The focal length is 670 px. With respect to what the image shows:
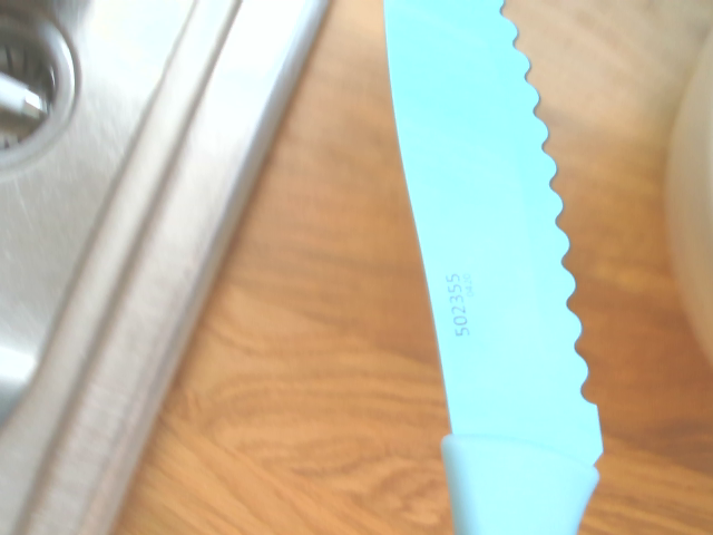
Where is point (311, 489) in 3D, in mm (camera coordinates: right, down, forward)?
(-16, 76, 226)

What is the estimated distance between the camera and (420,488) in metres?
0.227

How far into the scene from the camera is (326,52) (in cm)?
23.6

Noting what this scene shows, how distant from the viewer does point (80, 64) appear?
0.760 ft

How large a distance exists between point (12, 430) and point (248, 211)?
0.343 feet

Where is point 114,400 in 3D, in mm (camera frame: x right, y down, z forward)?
(-79, 45, 220)

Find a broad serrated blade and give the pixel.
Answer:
(490, 222)

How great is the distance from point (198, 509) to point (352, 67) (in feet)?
0.521

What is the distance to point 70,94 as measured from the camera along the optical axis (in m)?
0.231

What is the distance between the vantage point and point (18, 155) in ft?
0.751

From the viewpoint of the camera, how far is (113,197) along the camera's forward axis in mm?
228

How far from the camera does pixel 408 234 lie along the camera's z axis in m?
0.232

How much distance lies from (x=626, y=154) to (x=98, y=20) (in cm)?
18.7

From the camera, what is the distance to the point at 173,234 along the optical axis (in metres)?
0.222

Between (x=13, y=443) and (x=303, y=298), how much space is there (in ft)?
0.343
